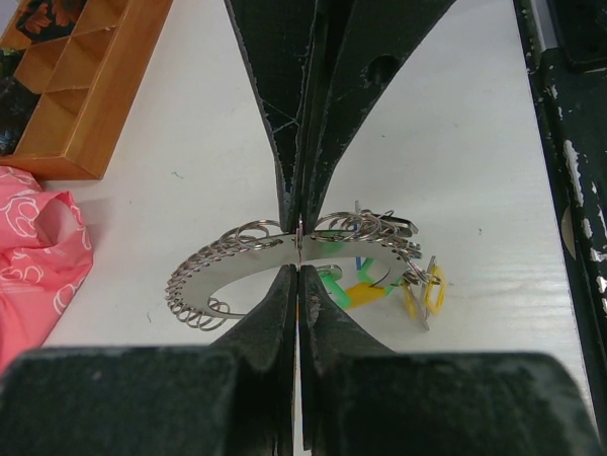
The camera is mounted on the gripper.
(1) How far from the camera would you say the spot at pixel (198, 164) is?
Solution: I'd say 37.5 centimeters.
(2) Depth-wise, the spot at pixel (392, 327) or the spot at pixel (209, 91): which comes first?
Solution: Looks like the spot at pixel (392, 327).
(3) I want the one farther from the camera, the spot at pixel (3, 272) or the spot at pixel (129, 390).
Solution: The spot at pixel (3, 272) is further.
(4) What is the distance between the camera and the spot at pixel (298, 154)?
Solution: 11.8 centimeters from the camera.
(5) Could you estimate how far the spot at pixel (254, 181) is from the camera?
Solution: 34.1 centimeters, roughly.
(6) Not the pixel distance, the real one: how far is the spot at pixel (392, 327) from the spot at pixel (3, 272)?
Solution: The distance is about 36.9 centimeters.
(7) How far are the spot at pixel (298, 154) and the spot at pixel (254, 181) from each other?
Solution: 22.8 centimeters or so.
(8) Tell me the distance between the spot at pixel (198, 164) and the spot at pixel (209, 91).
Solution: The distance is about 8.8 centimeters.
